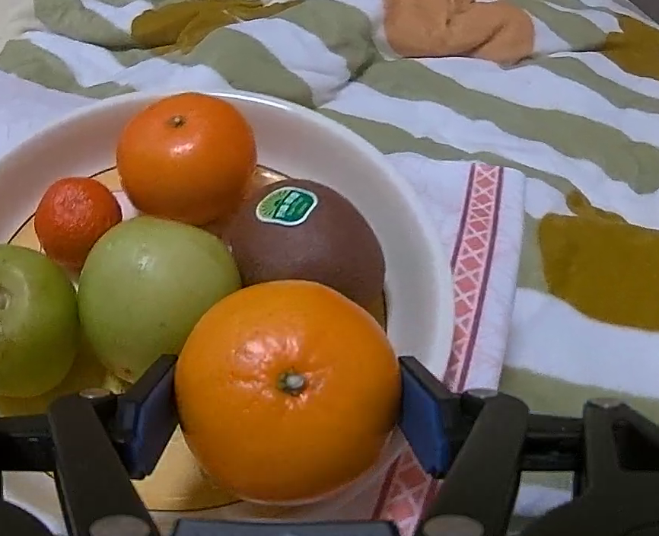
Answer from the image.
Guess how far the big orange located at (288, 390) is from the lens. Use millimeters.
113

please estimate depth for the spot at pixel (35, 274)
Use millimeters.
162

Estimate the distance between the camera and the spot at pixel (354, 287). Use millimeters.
191

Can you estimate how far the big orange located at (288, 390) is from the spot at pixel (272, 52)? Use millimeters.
535

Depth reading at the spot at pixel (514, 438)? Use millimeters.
83

